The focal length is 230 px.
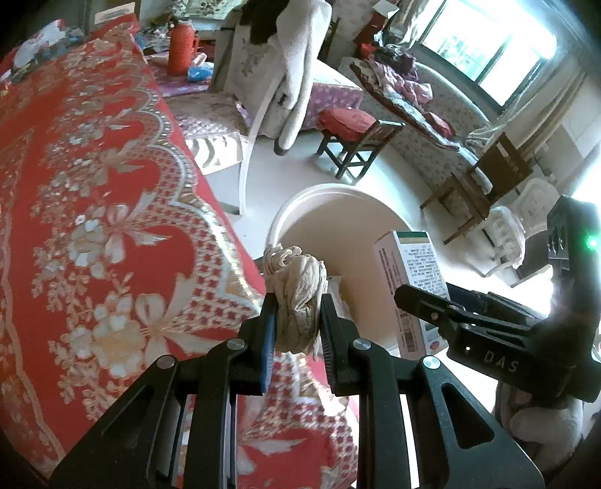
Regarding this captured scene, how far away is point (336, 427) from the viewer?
5.89 inches

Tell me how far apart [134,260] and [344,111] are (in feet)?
4.80

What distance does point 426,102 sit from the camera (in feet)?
6.10

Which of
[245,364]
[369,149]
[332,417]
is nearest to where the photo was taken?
[245,364]

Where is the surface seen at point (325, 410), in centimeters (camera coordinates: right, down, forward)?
(2.3, 13.6, 15.6)

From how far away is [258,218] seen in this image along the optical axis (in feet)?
3.72

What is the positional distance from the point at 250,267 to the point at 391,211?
27.2cm

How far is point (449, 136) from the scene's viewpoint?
1.75 meters

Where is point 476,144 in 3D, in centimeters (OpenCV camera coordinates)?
(180.5, -101.4, 163.5)

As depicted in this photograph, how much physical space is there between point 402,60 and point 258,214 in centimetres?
235.3

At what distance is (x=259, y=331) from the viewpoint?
83 millimetres

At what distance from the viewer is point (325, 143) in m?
1.45

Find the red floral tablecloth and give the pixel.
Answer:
[94, 225]

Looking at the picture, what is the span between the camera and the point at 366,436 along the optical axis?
0.04m

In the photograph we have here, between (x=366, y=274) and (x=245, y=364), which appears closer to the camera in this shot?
(x=245, y=364)

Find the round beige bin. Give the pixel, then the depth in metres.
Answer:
(322, 195), 0.351 metres

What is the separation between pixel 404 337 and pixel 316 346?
0.08 metres

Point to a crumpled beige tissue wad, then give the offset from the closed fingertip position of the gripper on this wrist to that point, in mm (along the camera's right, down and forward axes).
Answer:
(296, 290), offset (0, -14, -23)

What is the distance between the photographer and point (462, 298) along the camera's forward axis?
159mm

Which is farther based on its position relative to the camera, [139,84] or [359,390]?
[139,84]
